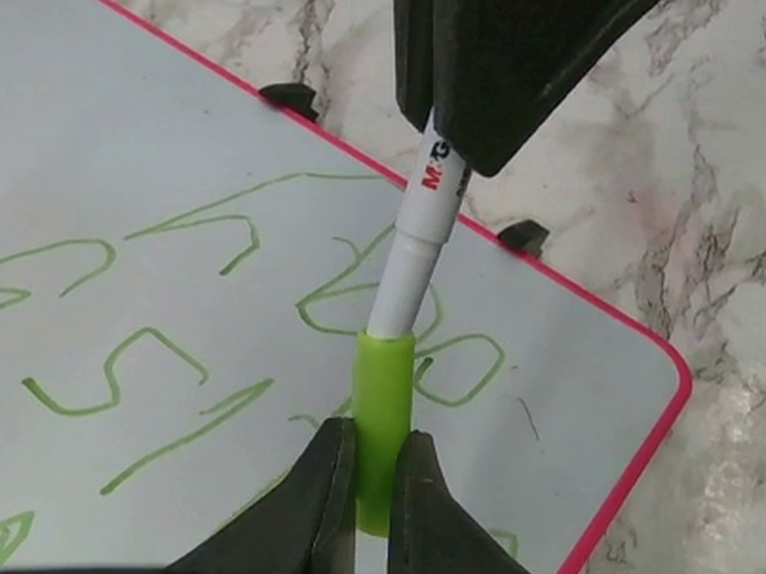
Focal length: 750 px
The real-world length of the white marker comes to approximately 3.6 cm.
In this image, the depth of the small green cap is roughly 13.6 cm.
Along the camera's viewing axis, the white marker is 12.5 cm out.
